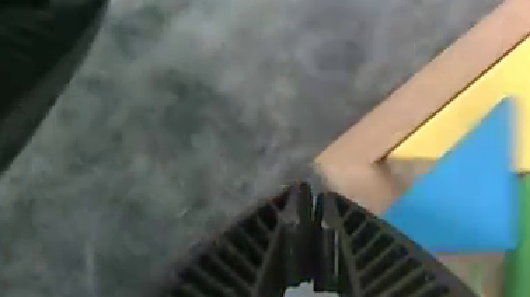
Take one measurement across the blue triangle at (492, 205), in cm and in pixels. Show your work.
Actual size ≈ 2.5 cm
Edges: (446, 155), (519, 234)
Apparent size = √((519 - 446)² + (234 - 155)²) = 108 px
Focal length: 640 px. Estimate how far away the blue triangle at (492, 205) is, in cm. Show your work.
Depth = focal length · actual size / apparent size = 640 · 2.5 / 108 = 14.8 cm
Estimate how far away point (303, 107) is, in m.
0.158
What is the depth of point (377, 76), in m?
0.160
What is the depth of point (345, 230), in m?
0.117
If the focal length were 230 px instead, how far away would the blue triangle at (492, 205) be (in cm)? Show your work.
Depth = focal length · actual size / apparent size = 230 · 2.5 / 108 = 5.3 cm
